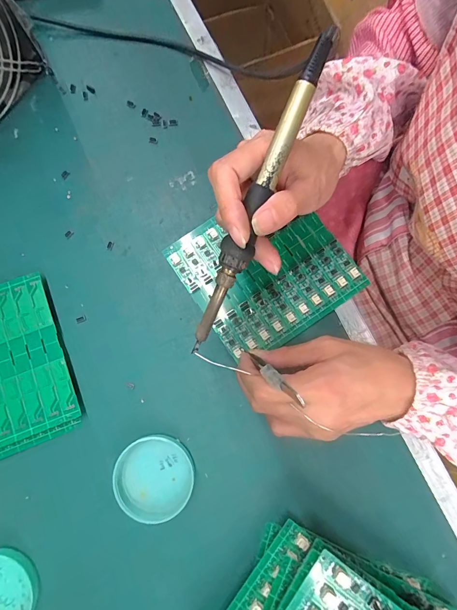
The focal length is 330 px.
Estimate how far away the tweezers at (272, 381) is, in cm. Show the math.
Edges: (252, 353), (302, 407)
Physical size across the view ~ 5.3 cm
Size in the image = sqrt((302 - 252)**2 + (407 - 353)**2) = 74 px
Distance = focal length * physical size / size in the image = 330 * 5.3 / 74 = 23.6 cm
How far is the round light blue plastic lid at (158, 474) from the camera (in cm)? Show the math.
Edges: (153, 434), (153, 524)
Physical size across the view ~ 7.5 cm
Size in the image = 524 - 434 = 90 px
Distance = focal length * physical size / size in the image = 330 * 7.5 / 90 = 27.5 cm
